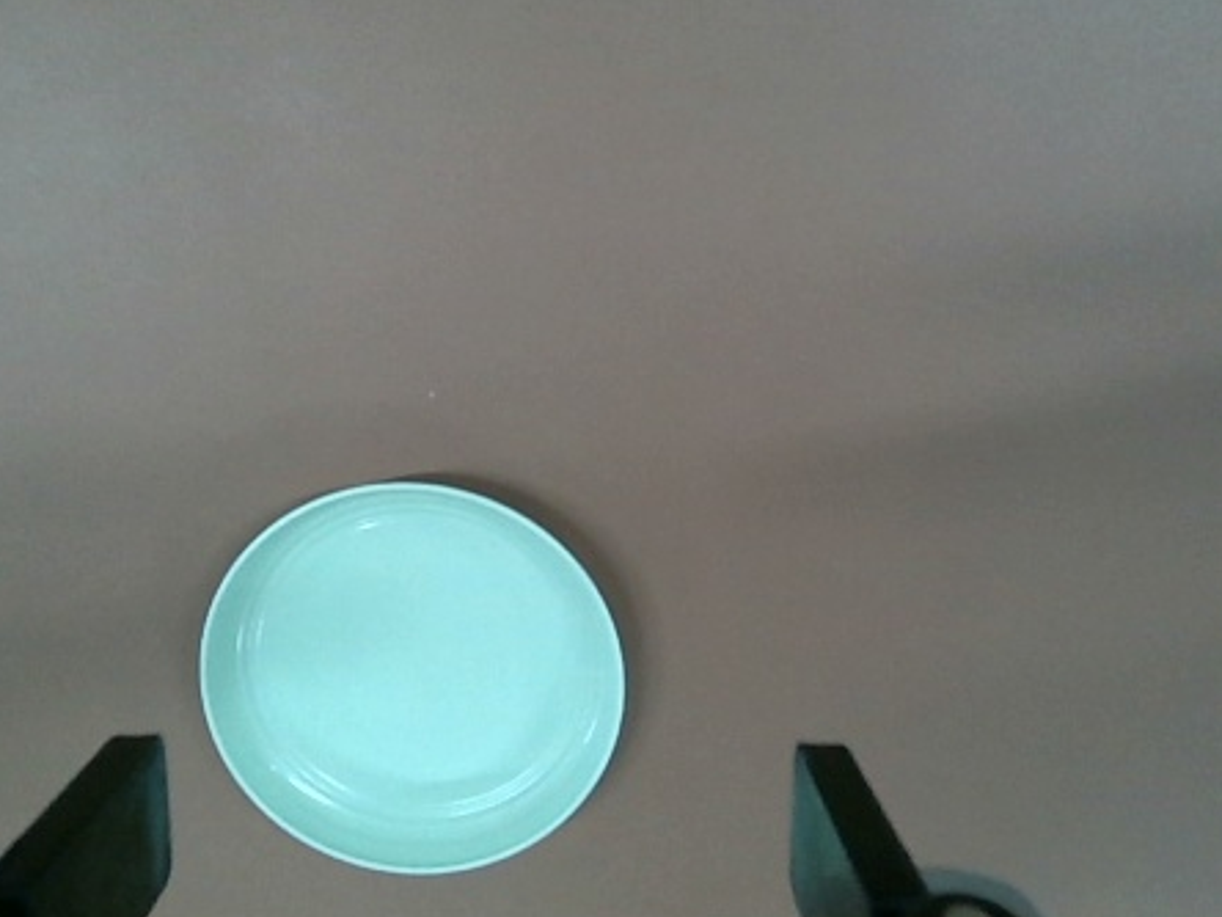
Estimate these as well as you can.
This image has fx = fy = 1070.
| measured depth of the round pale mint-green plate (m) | 0.51 |
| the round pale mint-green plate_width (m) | 0.20 |
